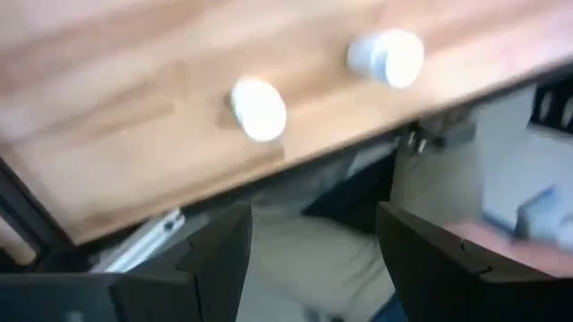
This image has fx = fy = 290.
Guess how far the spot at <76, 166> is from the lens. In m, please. 0.282 m.
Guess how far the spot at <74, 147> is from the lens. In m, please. 0.274 m.
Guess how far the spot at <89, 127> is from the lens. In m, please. 0.270 m.
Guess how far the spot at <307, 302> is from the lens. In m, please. 0.677 m.
